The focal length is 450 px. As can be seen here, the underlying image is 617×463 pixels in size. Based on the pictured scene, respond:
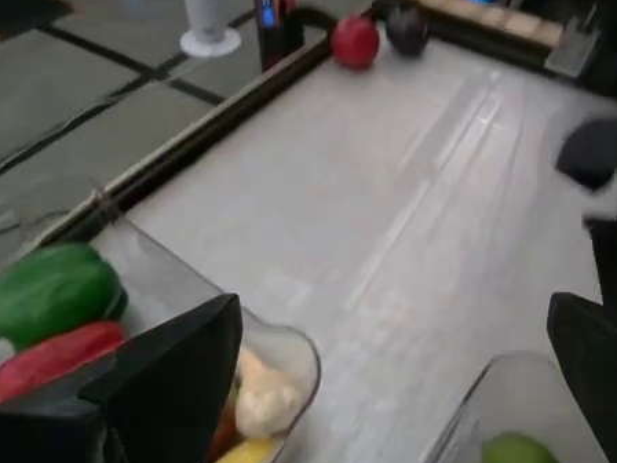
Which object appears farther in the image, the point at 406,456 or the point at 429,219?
the point at 429,219

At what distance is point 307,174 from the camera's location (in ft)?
1.62

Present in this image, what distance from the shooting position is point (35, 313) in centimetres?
30.3

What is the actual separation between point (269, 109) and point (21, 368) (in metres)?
0.39

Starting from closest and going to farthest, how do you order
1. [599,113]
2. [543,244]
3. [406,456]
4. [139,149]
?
[406,456]
[543,244]
[599,113]
[139,149]

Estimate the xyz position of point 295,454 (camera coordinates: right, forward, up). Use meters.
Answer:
(-0.009, 0.314, -0.157)

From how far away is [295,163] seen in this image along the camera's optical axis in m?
0.51

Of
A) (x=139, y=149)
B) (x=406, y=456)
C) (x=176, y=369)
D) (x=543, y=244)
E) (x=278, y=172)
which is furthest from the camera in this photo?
(x=139, y=149)

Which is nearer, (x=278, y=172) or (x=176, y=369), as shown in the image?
(x=176, y=369)

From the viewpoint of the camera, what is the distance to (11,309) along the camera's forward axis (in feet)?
1.00

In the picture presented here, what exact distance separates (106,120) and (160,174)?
5.396ft

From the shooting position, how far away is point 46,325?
0.30 m

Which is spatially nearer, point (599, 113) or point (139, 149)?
point (599, 113)

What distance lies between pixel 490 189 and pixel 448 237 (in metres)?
0.09

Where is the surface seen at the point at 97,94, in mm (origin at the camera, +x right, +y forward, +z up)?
(-913, 2040, 596)

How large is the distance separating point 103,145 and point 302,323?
1.69 m

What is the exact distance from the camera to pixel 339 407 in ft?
1.10

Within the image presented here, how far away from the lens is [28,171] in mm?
1736

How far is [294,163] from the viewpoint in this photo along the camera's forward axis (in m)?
0.51

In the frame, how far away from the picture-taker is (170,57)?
2232mm

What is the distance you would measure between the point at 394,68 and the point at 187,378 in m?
0.63

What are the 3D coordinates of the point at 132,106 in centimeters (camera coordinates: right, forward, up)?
(-74.0, 198.0, 52.9)

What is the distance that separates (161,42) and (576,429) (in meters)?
2.47
